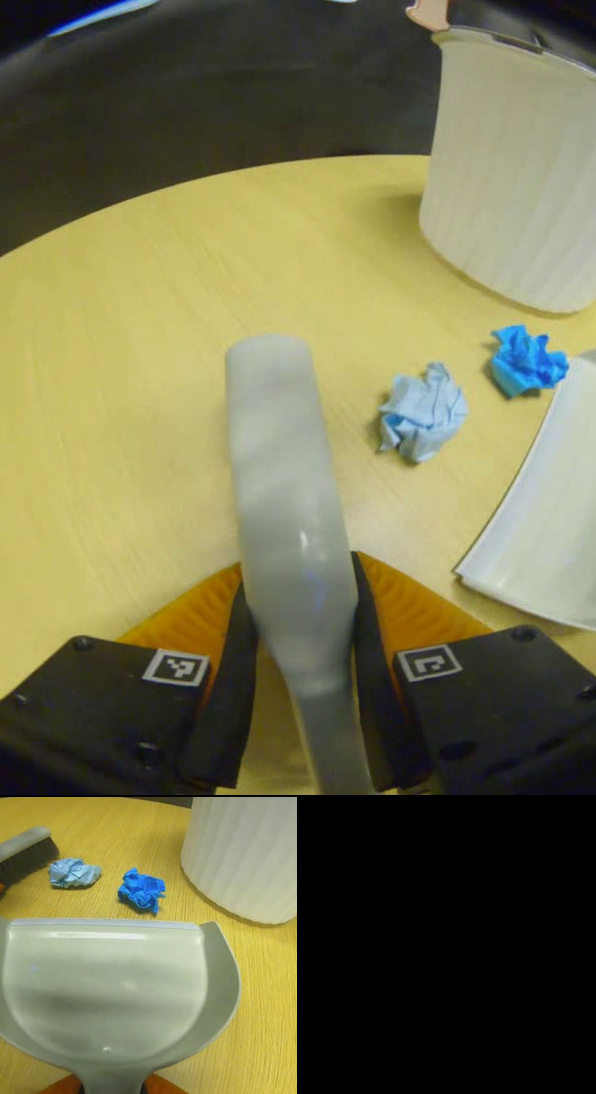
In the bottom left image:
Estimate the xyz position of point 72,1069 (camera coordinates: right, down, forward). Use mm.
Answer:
(-39, 75, 113)

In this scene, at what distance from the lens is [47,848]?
28.2cm

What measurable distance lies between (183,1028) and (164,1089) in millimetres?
61

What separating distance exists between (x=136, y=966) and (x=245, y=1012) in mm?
109

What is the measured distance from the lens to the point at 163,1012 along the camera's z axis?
170 mm

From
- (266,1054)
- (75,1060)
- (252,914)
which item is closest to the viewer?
(75,1060)

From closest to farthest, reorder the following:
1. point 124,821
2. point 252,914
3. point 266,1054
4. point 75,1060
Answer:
point 75,1060
point 266,1054
point 252,914
point 124,821

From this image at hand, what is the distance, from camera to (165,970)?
0.190 metres

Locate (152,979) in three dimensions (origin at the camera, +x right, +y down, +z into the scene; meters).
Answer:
(0.003, 0.028, 0.184)

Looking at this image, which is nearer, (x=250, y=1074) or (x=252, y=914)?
(x=250, y=1074)

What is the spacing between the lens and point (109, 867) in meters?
0.304

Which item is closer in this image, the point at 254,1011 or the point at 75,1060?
the point at 75,1060

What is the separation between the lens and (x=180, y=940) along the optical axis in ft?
0.680

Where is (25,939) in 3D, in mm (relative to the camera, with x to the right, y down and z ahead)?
(-98, -9, 184)

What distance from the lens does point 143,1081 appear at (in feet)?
0.370

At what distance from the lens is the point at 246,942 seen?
0.256 meters

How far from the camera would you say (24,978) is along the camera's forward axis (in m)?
0.166

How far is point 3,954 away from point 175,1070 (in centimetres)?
16.8

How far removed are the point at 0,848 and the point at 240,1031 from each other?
12.66 inches

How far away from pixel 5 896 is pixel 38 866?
0.066 metres

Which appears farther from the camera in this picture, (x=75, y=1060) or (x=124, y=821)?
(x=124, y=821)

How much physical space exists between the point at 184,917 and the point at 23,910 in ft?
0.567

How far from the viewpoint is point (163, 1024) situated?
16.4 cm
